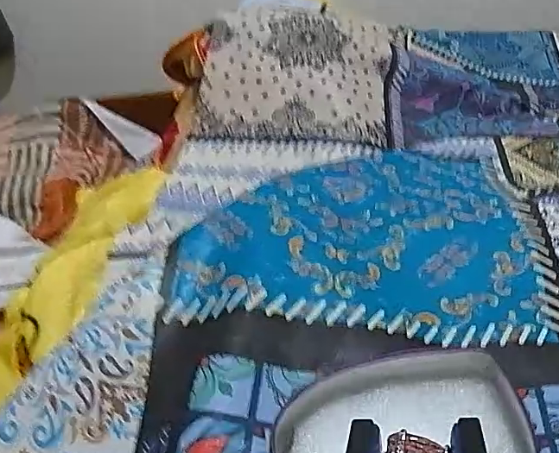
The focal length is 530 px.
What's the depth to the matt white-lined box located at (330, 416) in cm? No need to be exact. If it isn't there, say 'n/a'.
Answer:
19
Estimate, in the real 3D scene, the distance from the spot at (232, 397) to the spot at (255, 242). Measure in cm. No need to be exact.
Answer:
9
